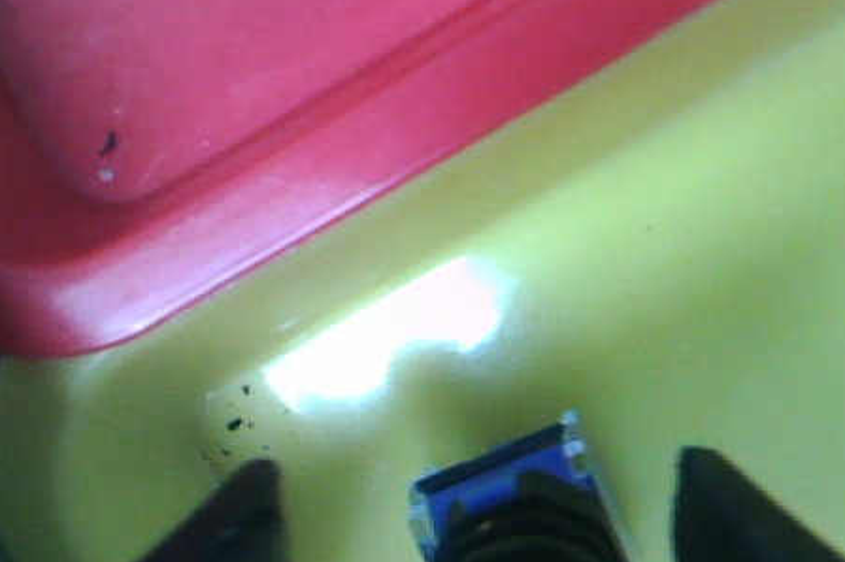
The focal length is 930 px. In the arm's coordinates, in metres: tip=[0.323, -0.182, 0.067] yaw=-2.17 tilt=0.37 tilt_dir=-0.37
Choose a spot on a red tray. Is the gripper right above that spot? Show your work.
Red tray: pixel (144, 82)
Where the gripper would land: (498, 527)
Error right in the picture ≈ -0.067 m
Error up in the picture ≈ 0.069 m
Picture right, in the arm's axes = (cos(yaw), sin(yaw)) = (cos(-2.17), sin(-2.17)) = (-0.564, -0.826)
Picture up, in the arm's axes = (-sin(yaw), cos(yaw)) = (0.826, -0.564)
Move = error right * picture right + error up * picture up = -0.067 * (-0.564, -0.826) + 0.069 * (0.826, -0.564) = (0.095, 0.016) m
New position = tip + move = (0.323, -0.182) + (0.095, 0.016) = (0.418, -0.166) m
Distance to move = sqrt(0.095^2 + 0.016^2) = 0.096 m
Lined up (within 0.02 m)? 0.096 >= 0.02, so no
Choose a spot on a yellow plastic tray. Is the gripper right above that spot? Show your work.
Yellow plastic tray: pixel (785, 242)
Where the gripper would land: (498, 527)
Error right in the picture ≈ 0.048 m
Error up in the picture ≈ 0.036 m
Picture right, in the arm's axes = (cos(yaw), sin(yaw)) = (cos(-2.17), sin(-2.17)) = (-0.564, -0.826)
Picture up, in the arm's axes = (-sin(yaw), cos(yaw)) = (0.826, -0.564)
Move = error right * picture right + error up * picture up = 0.048 * (-0.564, -0.826) + 0.036 * (0.826, -0.564) = (0.003, -0.060) m
New position = tip + move = (0.323, -0.182) + (0.003, -0.060) = (0.326, -0.242) m
Distance to move = sqrt(0.003^2 + (-0.060)^2) = 0.060 m
Lined up (within 0.02 m)? 0.060 >= 0.02, so no
